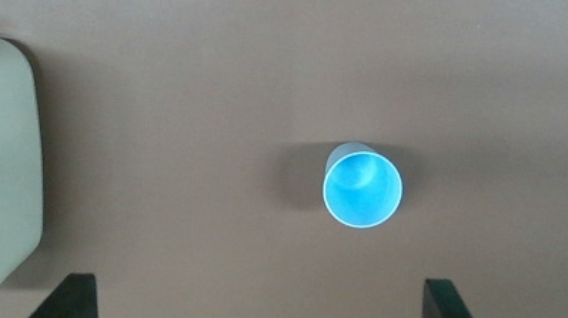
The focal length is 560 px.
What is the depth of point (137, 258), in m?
0.635
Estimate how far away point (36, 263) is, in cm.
63.4
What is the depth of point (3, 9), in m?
0.586
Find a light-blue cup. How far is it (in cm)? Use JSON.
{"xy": [363, 186], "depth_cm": 60.6}
